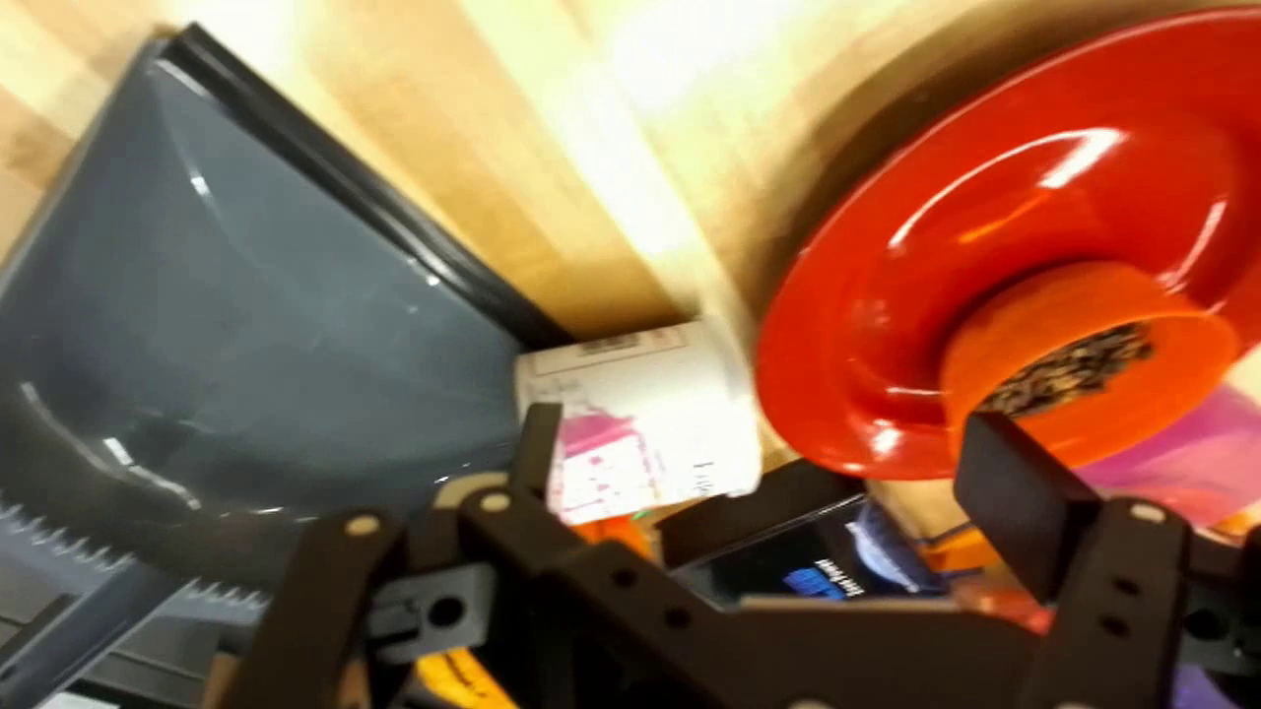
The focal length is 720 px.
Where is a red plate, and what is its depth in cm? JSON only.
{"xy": [846, 294], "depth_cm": 31.9}
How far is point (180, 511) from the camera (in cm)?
33.1
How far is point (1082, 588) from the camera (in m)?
0.091
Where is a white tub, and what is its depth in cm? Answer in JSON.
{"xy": [654, 414], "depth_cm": 28.2}
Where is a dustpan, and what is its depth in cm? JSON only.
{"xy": [266, 294], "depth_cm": 28.8}
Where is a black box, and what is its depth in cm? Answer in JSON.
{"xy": [797, 561], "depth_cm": 44.1}
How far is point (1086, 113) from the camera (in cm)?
26.2
